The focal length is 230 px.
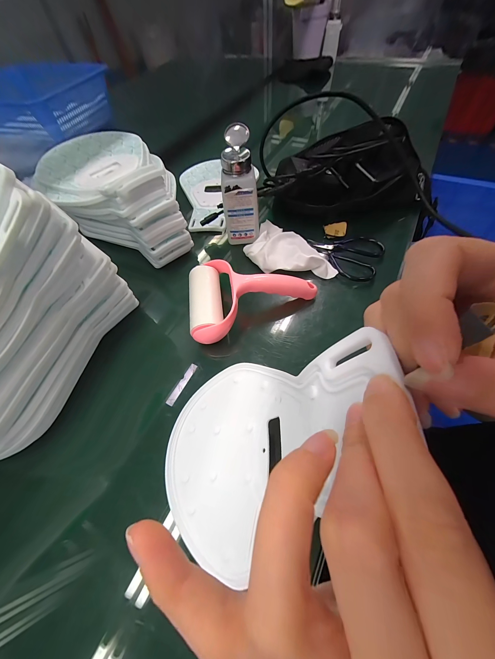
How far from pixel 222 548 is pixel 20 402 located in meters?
0.235

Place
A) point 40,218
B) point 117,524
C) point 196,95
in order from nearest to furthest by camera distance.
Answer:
point 40,218, point 117,524, point 196,95

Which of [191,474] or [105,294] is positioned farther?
[105,294]

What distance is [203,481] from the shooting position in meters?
0.223

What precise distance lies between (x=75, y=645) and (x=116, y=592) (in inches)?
6.38

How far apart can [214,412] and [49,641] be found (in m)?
1.009

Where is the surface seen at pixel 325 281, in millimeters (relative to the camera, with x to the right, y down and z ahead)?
(118, -74, 352)

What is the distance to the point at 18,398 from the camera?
0.228 m

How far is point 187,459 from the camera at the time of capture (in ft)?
0.783

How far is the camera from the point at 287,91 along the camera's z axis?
2.926 feet

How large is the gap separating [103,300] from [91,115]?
71.9 centimetres

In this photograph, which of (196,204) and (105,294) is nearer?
(105,294)

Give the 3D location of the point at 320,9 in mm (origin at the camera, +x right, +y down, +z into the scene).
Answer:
(221, -969, 701)

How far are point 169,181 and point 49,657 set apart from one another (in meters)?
1.235

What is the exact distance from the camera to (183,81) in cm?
106.3

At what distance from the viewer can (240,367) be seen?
267 mm

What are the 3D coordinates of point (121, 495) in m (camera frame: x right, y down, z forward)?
(-0.572, 0.755, 1.052)

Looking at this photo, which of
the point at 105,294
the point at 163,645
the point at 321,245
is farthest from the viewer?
the point at 163,645

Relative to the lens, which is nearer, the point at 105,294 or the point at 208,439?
the point at 208,439

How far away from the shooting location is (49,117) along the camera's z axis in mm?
565

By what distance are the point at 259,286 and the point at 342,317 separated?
0.406 ft

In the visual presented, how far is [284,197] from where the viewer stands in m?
0.390

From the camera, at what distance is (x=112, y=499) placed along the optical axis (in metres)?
1.020
